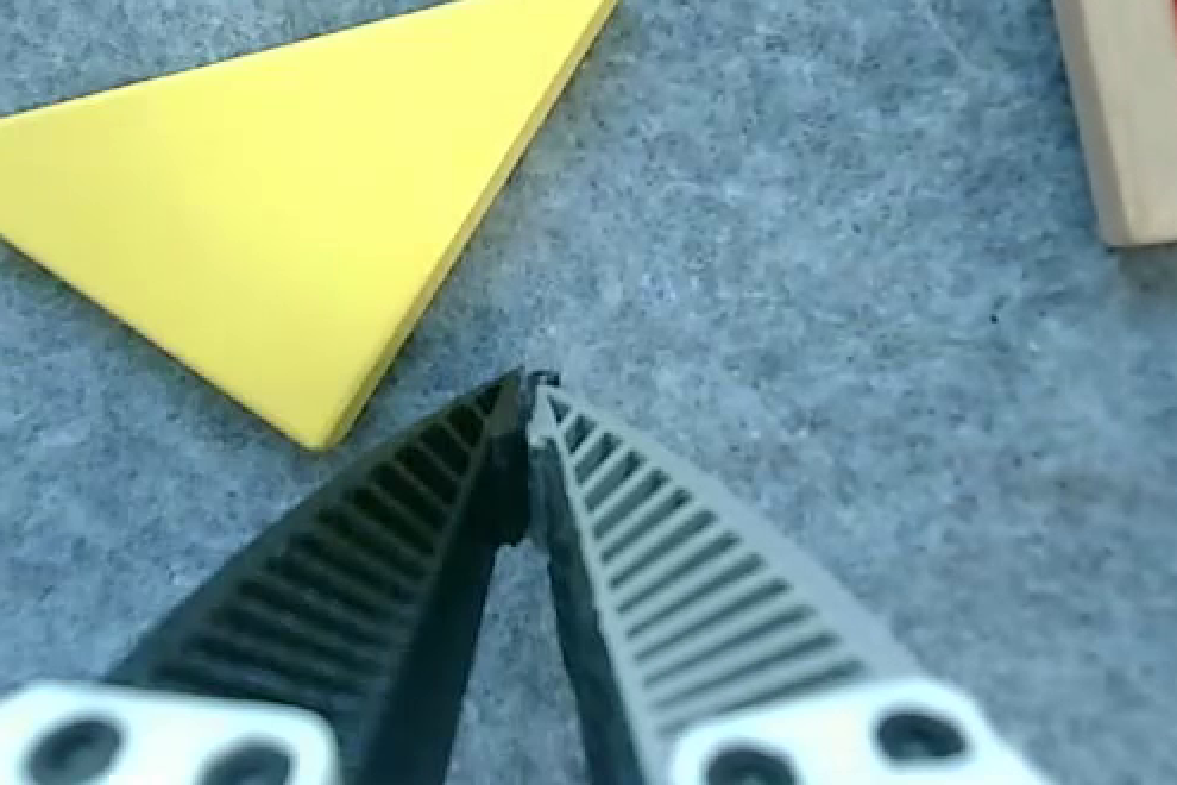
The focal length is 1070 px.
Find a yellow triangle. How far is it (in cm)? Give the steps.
Pixel: (267, 208)
Endpoints: (256, 55), (349, 419)
Size in pixels = √((349 - 256)² + (419 - 55)²) = 376 px
True size ≈ 4.4 cm
Distance = focal length × true size / size in pixels = 1070 × 4.4 / 376 = 12.5 cm
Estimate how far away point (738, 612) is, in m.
0.084
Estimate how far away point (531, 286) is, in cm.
12.9
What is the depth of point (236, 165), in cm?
12.5
